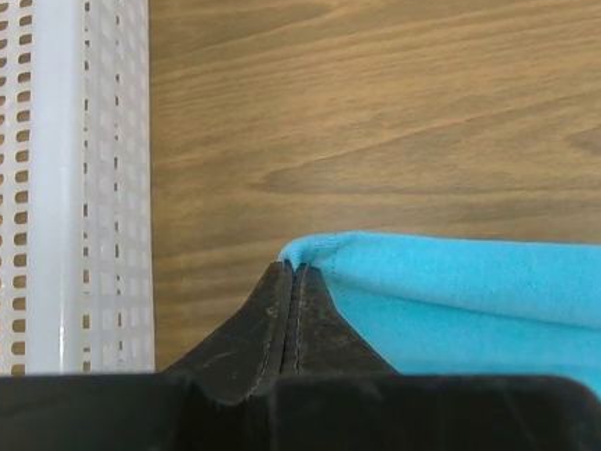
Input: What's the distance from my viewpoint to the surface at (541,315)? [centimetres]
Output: The depth is 18.2 cm.
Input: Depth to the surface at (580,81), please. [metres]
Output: Somewhere near 0.195 m.
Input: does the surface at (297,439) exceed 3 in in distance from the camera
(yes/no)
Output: No.
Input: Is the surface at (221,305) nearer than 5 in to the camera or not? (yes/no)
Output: No.
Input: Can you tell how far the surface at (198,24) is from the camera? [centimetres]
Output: Close to 24.1 cm.
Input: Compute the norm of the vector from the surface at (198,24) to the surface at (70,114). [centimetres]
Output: About 13.1 cm.
